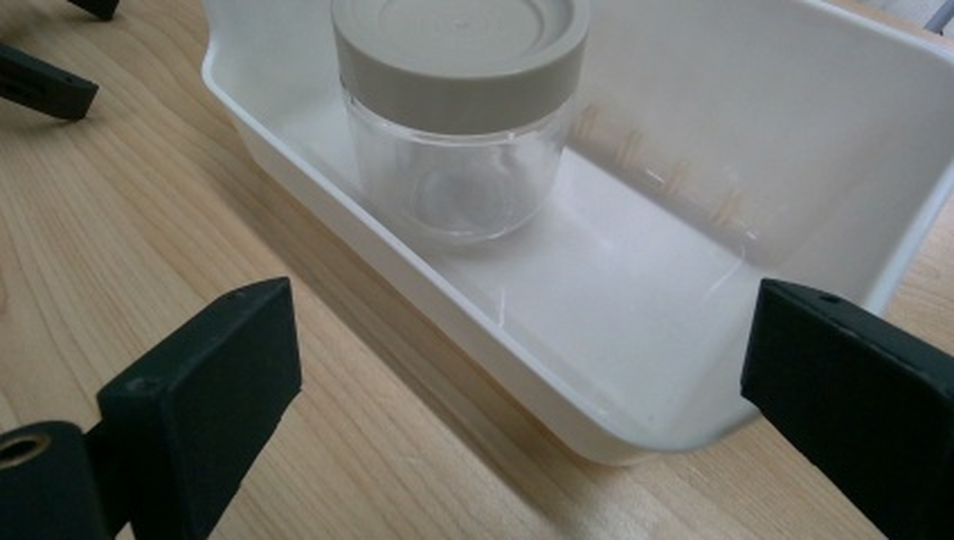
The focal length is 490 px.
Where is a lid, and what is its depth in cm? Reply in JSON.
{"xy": [462, 66], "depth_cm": 13.2}
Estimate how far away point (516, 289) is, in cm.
19.7
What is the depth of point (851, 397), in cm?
7.1
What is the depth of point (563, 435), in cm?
15.0
